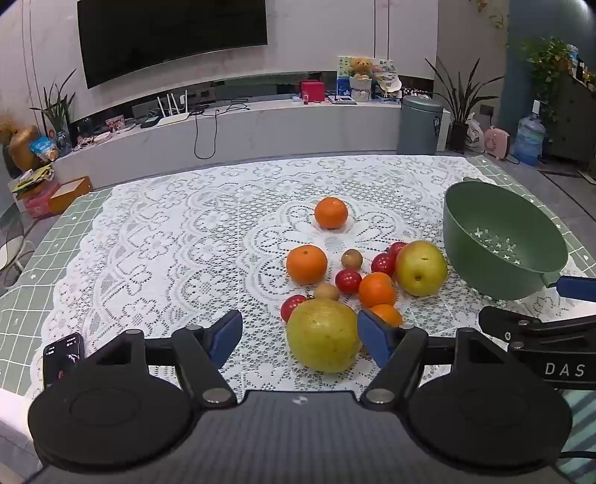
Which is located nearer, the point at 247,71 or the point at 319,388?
the point at 319,388

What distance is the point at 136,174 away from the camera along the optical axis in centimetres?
152.9

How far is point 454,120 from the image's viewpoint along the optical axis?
5.431 feet

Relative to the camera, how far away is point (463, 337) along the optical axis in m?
0.084

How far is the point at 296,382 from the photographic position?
237mm

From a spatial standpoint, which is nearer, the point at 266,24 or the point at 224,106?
the point at 266,24

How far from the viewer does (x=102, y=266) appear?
358mm

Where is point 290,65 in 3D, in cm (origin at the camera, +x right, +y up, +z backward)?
(-5.7, 116.0, -148.6)

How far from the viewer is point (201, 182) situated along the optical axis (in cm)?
54.5

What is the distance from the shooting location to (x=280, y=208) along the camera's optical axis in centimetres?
45.3

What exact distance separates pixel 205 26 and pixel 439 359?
71.11 inches

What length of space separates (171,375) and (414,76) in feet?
6.989

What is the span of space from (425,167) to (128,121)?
6.293 ft

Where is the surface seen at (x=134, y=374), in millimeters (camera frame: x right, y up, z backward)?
(-46, -35, -62)

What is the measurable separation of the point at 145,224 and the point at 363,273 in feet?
1.224

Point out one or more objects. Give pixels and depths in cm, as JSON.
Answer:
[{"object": "pear", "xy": [323, 337], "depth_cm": 21.2}]

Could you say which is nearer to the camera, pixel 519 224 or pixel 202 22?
pixel 519 224

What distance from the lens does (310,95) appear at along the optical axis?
150.4 cm
